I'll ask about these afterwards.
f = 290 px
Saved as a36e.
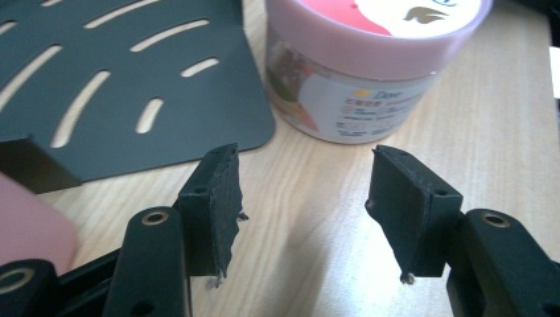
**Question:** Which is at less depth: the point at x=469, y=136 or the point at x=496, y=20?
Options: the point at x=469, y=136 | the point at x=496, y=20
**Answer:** the point at x=469, y=136

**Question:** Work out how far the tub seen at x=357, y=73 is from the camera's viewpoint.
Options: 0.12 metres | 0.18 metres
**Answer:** 0.12 metres

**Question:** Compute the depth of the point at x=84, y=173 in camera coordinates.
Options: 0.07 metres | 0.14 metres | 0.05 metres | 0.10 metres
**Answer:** 0.14 metres

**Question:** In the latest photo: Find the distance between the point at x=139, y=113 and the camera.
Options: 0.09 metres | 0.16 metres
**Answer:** 0.16 metres

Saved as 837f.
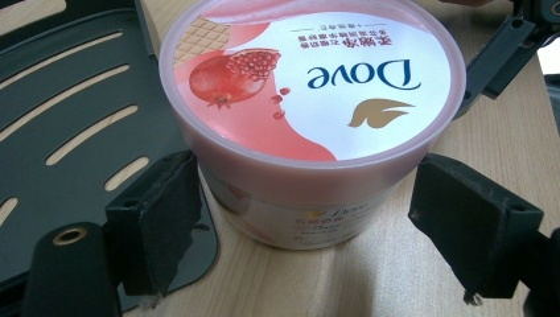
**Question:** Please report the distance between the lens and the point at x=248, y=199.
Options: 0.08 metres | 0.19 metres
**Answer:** 0.08 metres

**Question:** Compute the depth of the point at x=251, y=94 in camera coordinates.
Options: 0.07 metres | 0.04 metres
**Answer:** 0.07 metres

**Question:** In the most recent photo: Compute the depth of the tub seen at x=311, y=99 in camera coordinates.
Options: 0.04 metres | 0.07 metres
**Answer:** 0.07 metres

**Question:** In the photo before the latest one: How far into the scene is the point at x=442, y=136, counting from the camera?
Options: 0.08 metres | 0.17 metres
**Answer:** 0.17 metres

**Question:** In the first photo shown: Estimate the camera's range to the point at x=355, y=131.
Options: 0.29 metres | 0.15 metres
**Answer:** 0.15 metres

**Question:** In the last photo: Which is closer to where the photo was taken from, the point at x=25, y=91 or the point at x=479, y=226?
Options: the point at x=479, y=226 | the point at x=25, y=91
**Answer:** the point at x=479, y=226

